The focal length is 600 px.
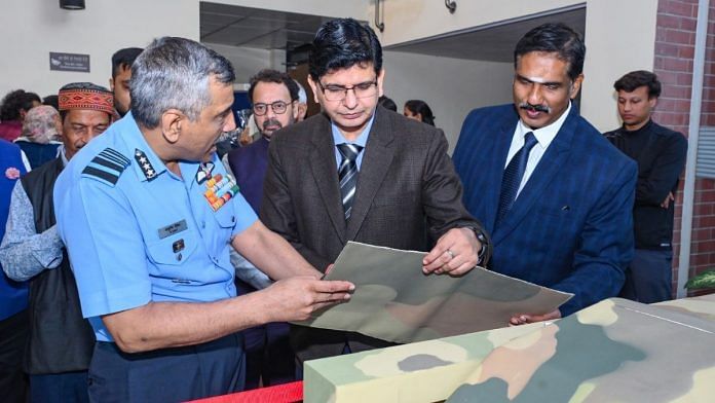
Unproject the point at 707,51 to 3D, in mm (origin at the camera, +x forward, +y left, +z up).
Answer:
(4281, -2486, 1062)

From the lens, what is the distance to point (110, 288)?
1183 millimetres

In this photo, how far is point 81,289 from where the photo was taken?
1215mm

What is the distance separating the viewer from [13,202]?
74.4 inches

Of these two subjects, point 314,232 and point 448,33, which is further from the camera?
point 448,33

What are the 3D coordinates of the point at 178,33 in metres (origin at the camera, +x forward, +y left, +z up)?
(6.66, 1.98, 1.86)

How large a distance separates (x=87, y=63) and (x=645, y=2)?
5.20 meters

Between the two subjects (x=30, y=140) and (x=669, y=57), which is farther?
(x=669, y=57)

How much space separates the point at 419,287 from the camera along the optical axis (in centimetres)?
141

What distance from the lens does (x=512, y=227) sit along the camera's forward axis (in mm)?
1771

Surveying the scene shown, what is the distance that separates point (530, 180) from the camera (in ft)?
5.85

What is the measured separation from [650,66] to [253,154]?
3.06 metres

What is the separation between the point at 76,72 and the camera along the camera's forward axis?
20.2 feet

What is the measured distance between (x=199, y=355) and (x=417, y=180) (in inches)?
27.9

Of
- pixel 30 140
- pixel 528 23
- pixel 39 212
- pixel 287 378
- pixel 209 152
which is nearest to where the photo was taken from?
pixel 209 152

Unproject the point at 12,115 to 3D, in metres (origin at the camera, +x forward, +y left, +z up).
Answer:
(4.53, 2.59, 0.64)

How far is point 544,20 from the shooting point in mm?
5836

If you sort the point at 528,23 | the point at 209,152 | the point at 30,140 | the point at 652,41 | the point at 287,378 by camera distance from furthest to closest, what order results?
the point at 528,23
the point at 652,41
the point at 30,140
the point at 287,378
the point at 209,152

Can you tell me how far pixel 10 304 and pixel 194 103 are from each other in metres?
1.39

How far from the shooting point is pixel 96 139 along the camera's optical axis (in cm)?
134

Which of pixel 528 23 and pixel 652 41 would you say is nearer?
pixel 652 41

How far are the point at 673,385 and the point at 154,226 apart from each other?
3.31ft

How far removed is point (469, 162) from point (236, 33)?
24.7 feet
